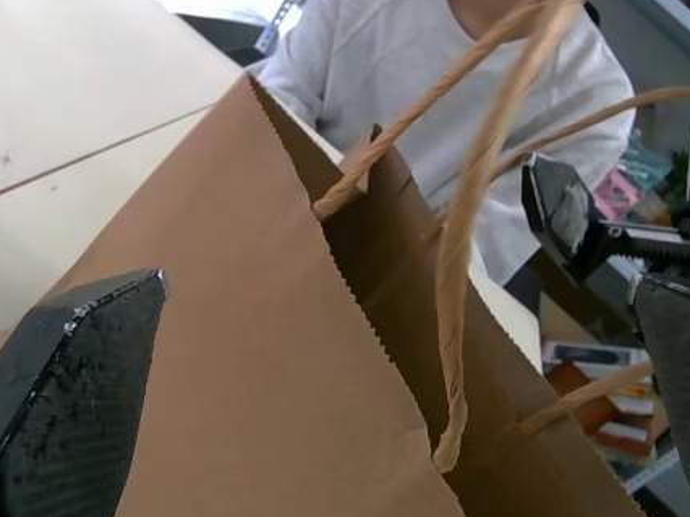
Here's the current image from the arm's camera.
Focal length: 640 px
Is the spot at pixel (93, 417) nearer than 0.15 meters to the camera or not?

Yep.

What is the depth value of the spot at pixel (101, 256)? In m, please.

0.23

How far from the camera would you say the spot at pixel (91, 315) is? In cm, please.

8

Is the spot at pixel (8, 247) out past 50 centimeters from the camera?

Nope.

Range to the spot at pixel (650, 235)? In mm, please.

246

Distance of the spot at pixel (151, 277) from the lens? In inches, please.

4

